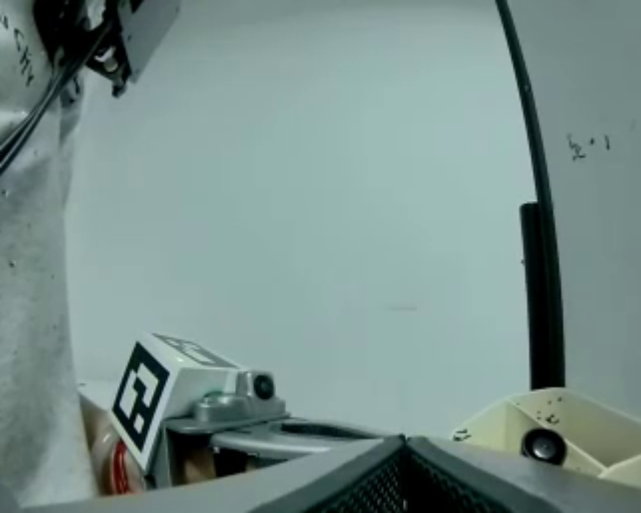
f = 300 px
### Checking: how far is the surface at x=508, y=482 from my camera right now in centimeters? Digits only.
5.4

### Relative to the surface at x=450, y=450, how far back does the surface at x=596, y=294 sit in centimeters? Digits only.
7.0

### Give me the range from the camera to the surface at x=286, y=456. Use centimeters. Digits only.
13.3

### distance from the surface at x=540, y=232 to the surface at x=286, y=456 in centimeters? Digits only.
26.2

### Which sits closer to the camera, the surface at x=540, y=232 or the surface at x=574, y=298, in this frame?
surface at x=574, y=298

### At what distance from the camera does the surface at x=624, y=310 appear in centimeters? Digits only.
12.3

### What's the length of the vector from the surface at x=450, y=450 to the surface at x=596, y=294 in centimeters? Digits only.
16.8

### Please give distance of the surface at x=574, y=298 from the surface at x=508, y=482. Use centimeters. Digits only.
19.4

